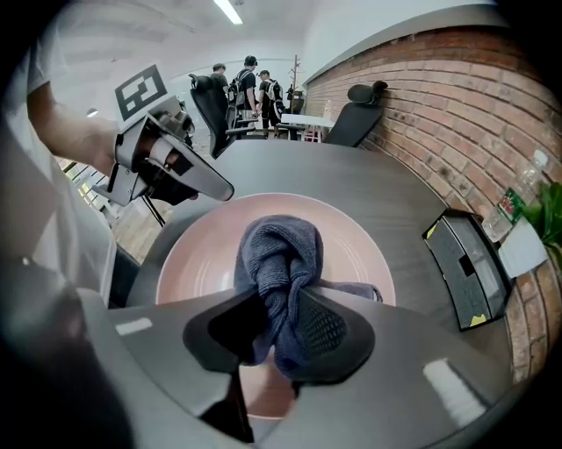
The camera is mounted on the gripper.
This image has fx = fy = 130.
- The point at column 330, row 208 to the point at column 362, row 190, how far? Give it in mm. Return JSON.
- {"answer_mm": 167}
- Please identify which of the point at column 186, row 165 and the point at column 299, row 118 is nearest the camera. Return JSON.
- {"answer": "point at column 186, row 165"}
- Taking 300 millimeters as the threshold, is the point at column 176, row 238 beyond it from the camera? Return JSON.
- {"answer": false}
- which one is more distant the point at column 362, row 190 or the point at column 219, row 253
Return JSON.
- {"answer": "point at column 362, row 190"}
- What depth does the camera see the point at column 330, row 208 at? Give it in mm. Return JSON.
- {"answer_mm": 191}
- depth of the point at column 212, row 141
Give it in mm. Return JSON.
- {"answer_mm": 1028}
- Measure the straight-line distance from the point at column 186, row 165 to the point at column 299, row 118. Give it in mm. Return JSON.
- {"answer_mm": 1546}
